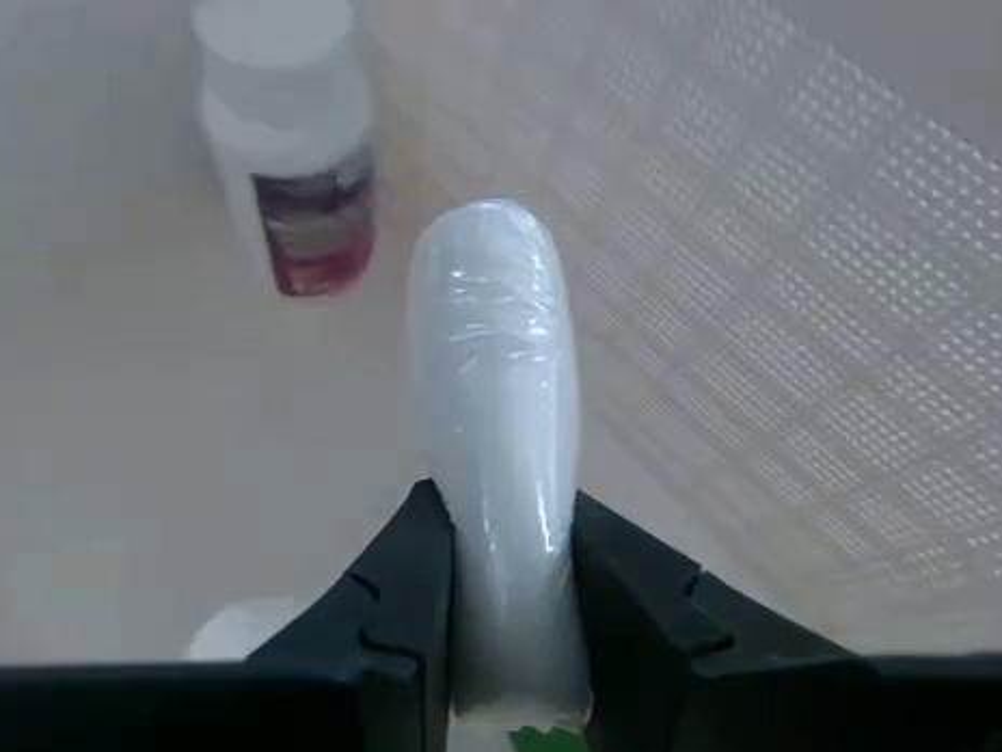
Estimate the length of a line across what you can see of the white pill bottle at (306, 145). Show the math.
Real size ≈ 5.7 cm
Opposite edges: (213, 152), (372, 141)
Size in the image = √((372 - 213)² + (152 - 141)²) = 159 px
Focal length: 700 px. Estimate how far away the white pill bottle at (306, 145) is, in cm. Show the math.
Depth = focal length × real size / size in the image = 700 × 5.7 / 159 = 25.1 cm
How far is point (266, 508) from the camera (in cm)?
28.4
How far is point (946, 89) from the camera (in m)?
0.149
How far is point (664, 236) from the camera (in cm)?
22.7
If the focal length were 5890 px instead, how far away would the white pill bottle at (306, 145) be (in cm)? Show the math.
Depth = focal length × real size / size in the image = 5890 × 5.7 / 159 = 211.2 cm
